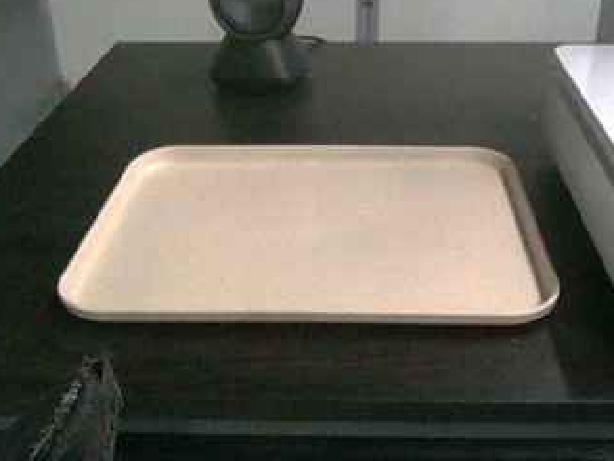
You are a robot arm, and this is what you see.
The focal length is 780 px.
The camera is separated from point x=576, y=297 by 456 mm.
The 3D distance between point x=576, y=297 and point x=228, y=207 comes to 255 mm.
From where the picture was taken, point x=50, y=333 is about 456 mm away.
